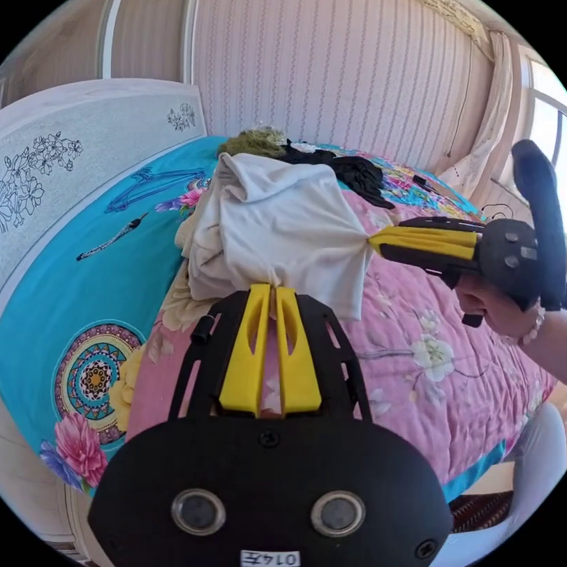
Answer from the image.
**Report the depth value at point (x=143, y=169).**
31.0 in

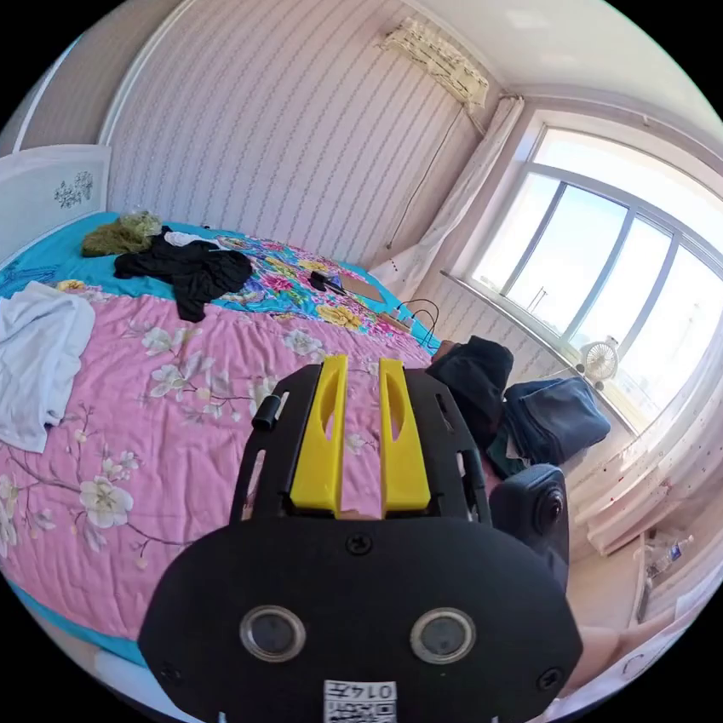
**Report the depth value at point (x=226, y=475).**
15.6 in

